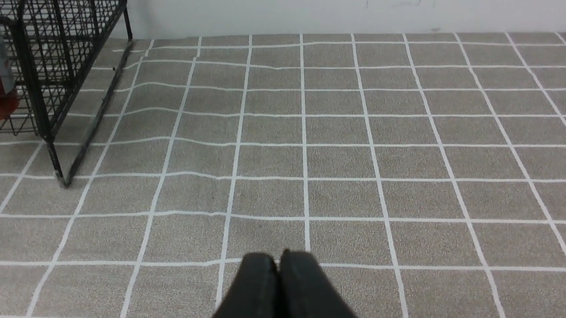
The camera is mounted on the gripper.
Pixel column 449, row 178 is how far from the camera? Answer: About 41.5 cm
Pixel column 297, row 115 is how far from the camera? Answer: About 47.9 cm
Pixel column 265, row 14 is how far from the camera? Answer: About 58.1 cm
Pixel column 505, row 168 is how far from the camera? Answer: About 42.5 cm
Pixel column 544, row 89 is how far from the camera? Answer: About 51.1 cm
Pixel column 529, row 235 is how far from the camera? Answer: About 37.1 cm
